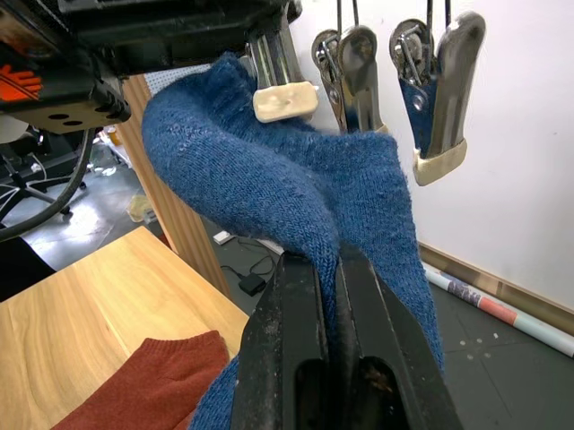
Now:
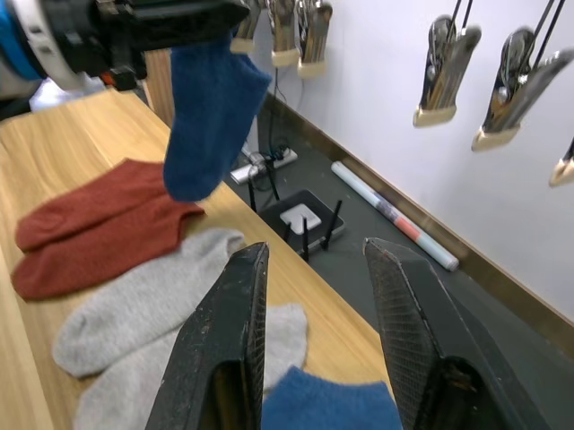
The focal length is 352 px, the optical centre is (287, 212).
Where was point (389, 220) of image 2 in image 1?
[470, 303]
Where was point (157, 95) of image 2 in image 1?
[179, 234]
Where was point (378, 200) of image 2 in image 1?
[449, 280]
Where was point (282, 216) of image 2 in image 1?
hidden
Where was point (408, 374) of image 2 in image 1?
on the gripper
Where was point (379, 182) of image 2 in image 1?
[442, 259]
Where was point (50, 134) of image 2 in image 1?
[50, 313]
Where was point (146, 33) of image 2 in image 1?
moved
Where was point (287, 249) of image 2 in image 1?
out of view
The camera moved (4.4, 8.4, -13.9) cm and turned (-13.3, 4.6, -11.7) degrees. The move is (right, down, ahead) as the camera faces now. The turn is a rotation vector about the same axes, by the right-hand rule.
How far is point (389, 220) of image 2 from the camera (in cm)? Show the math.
In image 1: (470, 303)
Lens distortion: small
Without the rotation = (470, 303) rotated by (13.3, -4.6, 11.7) degrees = (417, 248)
Parallax in x = 417 − 389 = 28 px
Pixels from centre = 417 − 287 = 130 px
Depth = (focal length × move right − pixels from centre × move ahead) / parallax = (352 × 4.4 − 130 × (-13.9)) / 28 = (1548.8 − (-1807)) / 28 = 3355.8 / 28 = 119.9 cm
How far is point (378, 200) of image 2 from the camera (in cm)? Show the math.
In image 1: (449, 280)
Lens distortion: small
Without the rotation = (449, 280) rotated by (13.3, -4.6, 11.7) degrees = (404, 224)
Parallax in x = 404 − 378 = 26 px
Pixels from centre = 404 − 287 = 117 px
Depth = (focal length × move right − pixels from centre × move ahead) / parallax = (352 × 4.4 − 117 × (-13.9)) / 26 = (1548.8 − (-1626.3)) / 26 = 3175.1 / 26 = 122.1 cm
